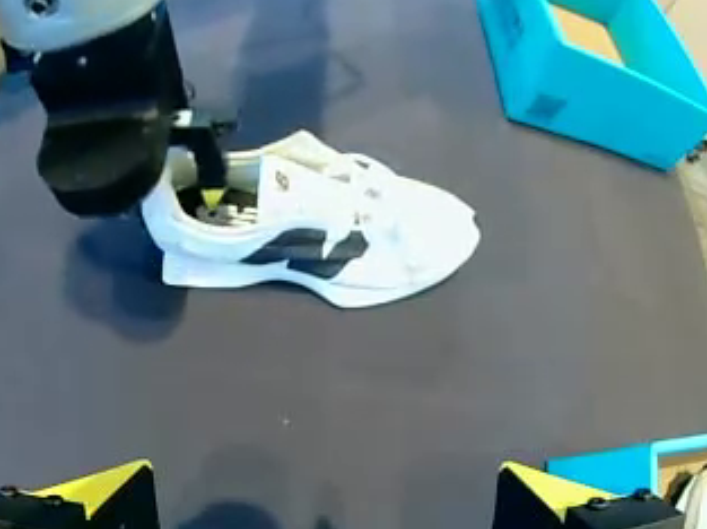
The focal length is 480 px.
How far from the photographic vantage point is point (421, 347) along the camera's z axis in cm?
41.8

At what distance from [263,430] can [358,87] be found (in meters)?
0.395

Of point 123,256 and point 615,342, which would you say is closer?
point 123,256

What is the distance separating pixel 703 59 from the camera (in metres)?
1.748

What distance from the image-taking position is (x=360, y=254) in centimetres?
38.7

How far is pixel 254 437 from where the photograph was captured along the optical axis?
356mm

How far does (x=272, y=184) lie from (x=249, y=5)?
38.9 cm

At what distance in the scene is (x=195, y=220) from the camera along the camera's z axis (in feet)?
1.114

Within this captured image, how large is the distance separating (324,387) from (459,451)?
0.132 m

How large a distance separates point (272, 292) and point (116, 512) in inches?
12.99

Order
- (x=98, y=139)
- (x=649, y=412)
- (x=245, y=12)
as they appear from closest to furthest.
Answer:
(x=98, y=139) → (x=649, y=412) → (x=245, y=12)

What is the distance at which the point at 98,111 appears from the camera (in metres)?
0.215

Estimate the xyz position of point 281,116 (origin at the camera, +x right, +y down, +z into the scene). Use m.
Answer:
(-0.077, -0.162, 0.496)

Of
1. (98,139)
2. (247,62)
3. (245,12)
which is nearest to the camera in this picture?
(98,139)

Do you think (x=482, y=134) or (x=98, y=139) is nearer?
(x=98, y=139)

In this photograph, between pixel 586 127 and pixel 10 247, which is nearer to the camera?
pixel 10 247

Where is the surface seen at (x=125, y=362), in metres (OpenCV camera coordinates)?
(-0.190, 0.080, 0.358)

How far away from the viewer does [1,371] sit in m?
0.326

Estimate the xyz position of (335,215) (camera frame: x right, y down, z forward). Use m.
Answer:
(-0.013, -0.037, 0.357)

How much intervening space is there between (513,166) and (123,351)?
46.2 cm

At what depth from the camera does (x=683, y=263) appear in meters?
0.548

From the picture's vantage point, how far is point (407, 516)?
35.3cm

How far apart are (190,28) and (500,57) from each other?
16.28 inches
